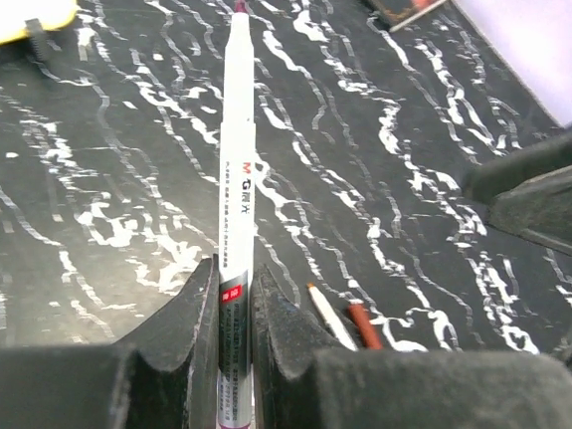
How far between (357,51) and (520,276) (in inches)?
11.43

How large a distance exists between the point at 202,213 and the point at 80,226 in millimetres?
95

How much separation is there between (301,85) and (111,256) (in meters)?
0.251

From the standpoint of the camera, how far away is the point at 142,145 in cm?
34.7

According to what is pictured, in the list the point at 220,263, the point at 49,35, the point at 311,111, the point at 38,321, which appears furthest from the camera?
the point at 311,111

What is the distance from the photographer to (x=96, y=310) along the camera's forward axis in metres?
0.291

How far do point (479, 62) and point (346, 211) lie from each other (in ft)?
0.998

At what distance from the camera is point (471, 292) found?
1.399ft

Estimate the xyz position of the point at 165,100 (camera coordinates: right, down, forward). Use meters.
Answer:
(-0.106, -0.101, 0.370)

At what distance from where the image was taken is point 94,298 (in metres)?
0.293

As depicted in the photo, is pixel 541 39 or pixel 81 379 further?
pixel 541 39

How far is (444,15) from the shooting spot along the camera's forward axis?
564 millimetres

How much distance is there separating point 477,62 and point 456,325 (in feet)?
1.105

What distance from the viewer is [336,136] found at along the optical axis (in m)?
0.430

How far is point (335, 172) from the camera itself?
414 millimetres

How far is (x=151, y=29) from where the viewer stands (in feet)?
1.280

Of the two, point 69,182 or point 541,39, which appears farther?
point 541,39

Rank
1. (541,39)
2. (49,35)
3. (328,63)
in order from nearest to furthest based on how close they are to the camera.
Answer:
(49,35), (328,63), (541,39)

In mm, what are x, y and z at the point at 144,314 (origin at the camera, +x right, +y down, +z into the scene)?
(-103, 72, 303)

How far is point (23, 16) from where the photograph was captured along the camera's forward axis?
308mm

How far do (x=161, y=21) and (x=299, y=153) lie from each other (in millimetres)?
181

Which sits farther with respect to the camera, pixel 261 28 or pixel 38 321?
pixel 261 28

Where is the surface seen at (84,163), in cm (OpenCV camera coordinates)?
(-15.8, -4.0, 32.3)
